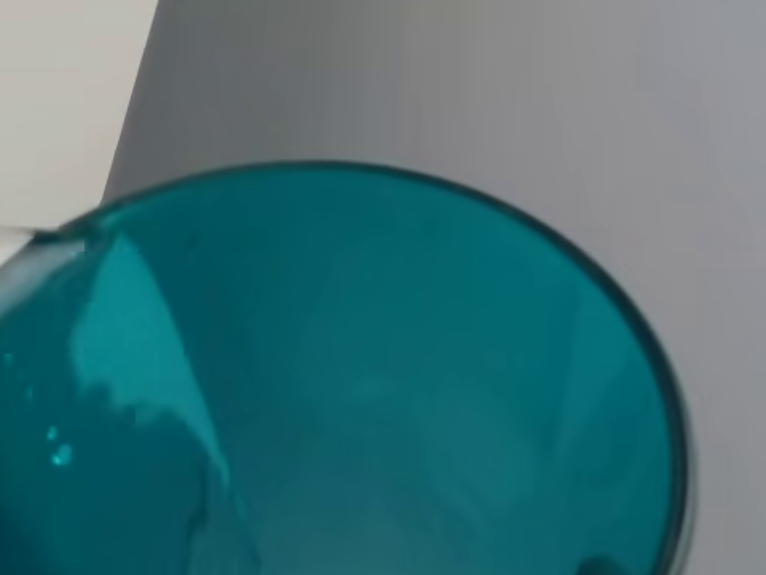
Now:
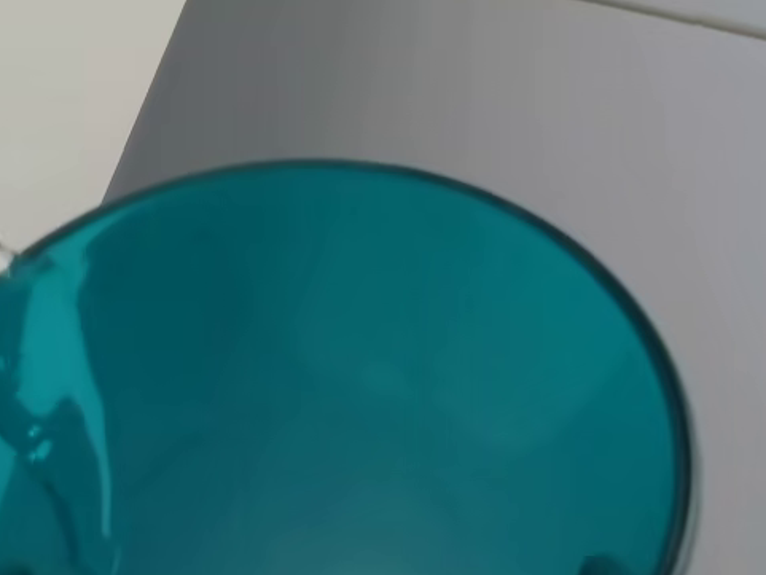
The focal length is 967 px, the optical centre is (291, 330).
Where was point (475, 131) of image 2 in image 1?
[486, 73]
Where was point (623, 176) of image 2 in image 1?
[645, 100]
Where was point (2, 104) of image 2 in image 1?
out of view
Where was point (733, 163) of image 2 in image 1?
[759, 72]
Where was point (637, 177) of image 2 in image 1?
[660, 99]
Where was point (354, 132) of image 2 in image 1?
[363, 91]
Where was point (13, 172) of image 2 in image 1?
[18, 167]
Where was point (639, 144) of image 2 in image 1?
[659, 65]
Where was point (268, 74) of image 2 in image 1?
[269, 42]
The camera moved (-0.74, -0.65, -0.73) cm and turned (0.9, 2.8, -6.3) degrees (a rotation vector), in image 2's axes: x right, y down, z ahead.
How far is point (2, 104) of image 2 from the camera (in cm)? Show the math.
In image 1: out of view, so can't triangulate
Depth by eye ≈ 31.5 cm
